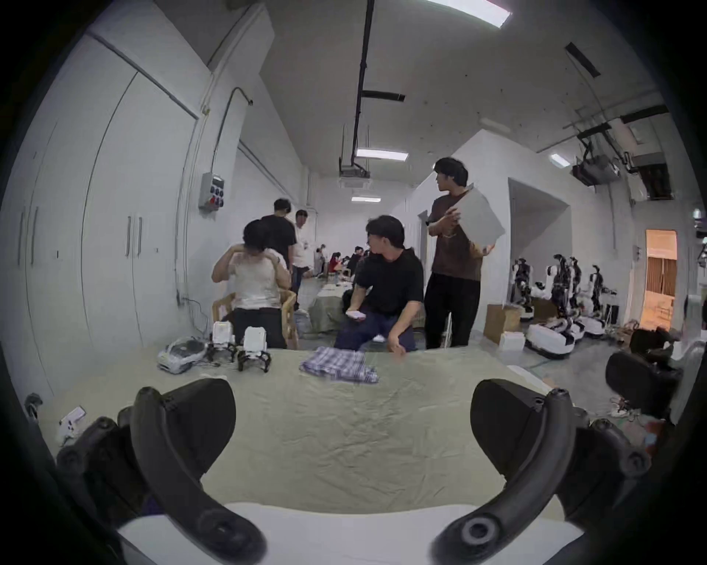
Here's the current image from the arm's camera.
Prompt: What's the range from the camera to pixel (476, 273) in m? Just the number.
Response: 1.30

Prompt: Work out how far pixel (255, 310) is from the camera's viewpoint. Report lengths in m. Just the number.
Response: 1.36

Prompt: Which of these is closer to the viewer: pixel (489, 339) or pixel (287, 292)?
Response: pixel (287, 292)

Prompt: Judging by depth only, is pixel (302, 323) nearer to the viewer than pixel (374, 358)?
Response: nope

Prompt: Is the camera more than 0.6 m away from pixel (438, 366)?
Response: yep

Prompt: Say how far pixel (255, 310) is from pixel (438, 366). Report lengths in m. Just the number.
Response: 1.20

